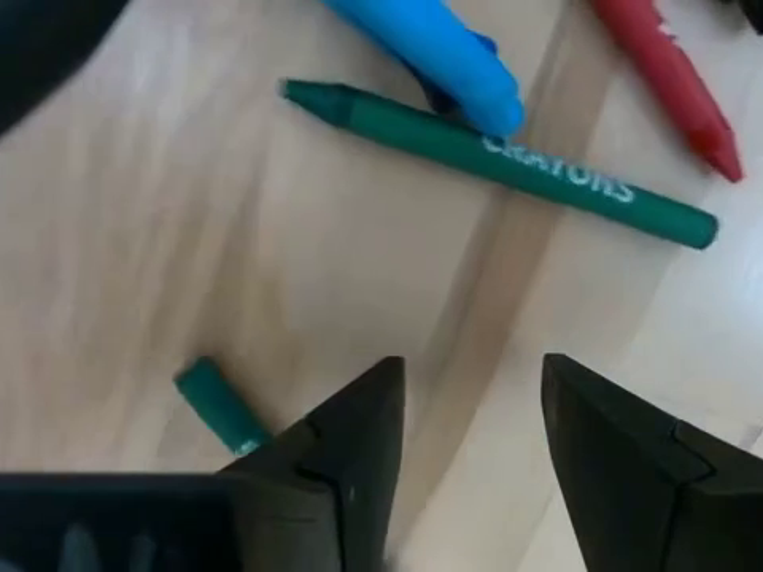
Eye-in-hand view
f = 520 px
After a pan to centre the green crayon at (506, 159) that stops halfway, on which side of centre does the green crayon at (506, 159) remain, left or right?

Right.

Tapping the red crayon at (665, 80) on its left side as the camera sees it: will that move the red crayon at (665, 80) away from the green crayon at (506, 159)?

Yes.

